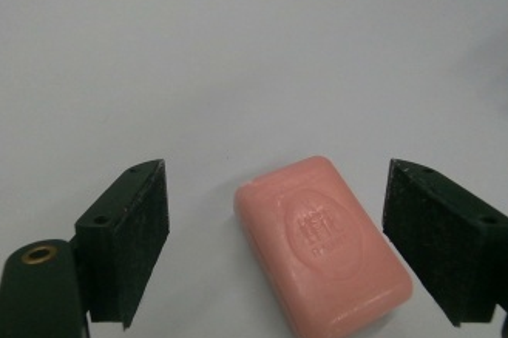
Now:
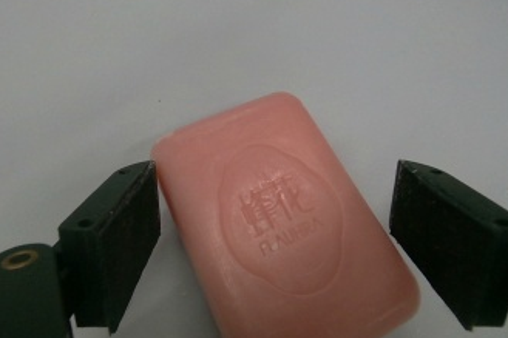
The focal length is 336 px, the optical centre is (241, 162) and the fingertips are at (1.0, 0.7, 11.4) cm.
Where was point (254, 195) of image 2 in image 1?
[306, 220]
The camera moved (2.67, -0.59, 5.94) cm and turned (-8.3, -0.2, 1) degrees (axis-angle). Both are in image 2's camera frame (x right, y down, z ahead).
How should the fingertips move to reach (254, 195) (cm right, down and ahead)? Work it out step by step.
Match in image 1: (306, 220)
Lens distortion: small
Without the rotation = (306, 220) rotated by (8.3, 0.2, -1) degrees = (307, 170)
Parallax in x = 307 - 254 = 53 px
Pixels from centre = 307 - 241 = 66 px
Depth = (focal length * move right - pixels from centre * move ahead) / parallax = (336 * 2.67 - 66 * 5.94) / 53 = (897.12 - 392.04) / 53 = 505.08 / 53 = 9.5 cm
Right of the camera = (x - centre x) * depth / focal length = (254 - 241) * 9.5 / 336 = 0.4 cm
Down from the camera = (y - centre y) * depth / focal length = (195 - 162) * 9.5 / 336 = 0.9 cm
From the fingertips = (right, down, depth) - fingertips = (0.4, 0.9, 9.5) - (1.0, 0.7, 11.4) = (-0.6, 0.2, -1.9) cm
Would the fingertips close on that exact spot? yes
